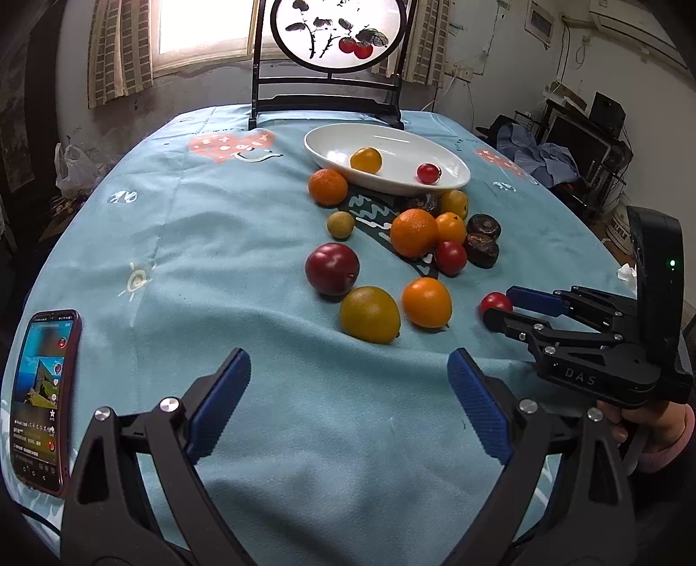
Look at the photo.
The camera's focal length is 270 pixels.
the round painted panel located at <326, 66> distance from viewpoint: 474mm.
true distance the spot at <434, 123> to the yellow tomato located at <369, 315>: 742mm.
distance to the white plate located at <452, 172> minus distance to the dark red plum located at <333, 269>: 201mm.
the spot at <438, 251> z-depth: 235mm.
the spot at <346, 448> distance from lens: 125mm.
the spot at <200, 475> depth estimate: 98mm.
